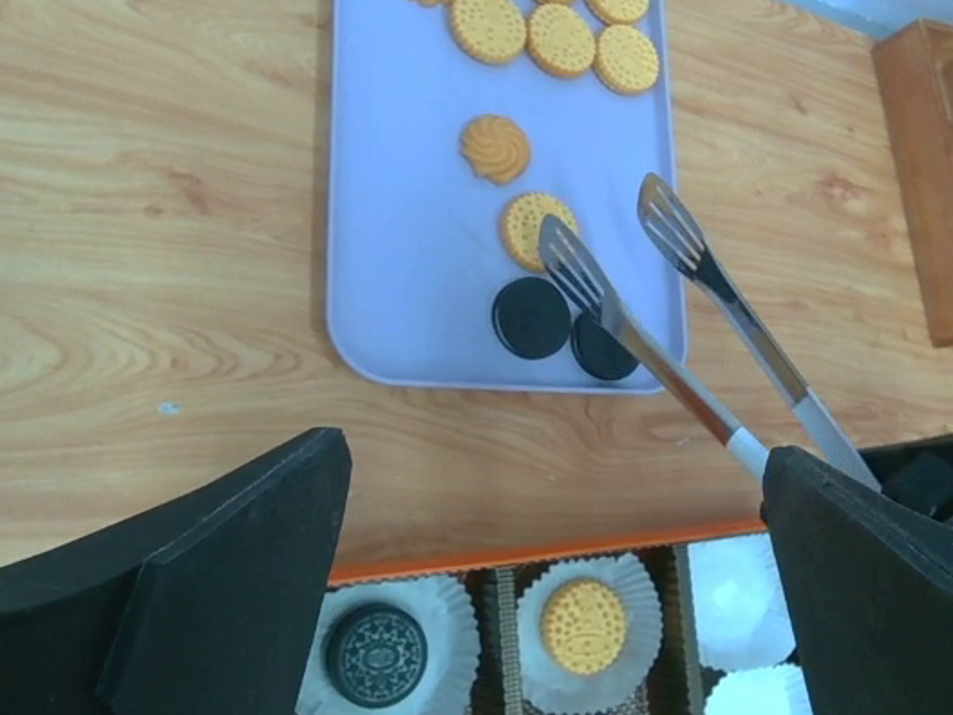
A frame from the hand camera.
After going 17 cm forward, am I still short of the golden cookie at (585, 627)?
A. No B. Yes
A. No
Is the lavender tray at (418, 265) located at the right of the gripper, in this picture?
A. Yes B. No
B. No
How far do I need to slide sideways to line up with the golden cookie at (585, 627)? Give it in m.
right 0.016 m
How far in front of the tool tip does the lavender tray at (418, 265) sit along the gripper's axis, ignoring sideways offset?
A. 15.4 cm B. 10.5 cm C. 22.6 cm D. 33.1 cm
C. 22.6 cm
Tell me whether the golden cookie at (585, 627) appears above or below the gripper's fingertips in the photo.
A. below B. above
A. below
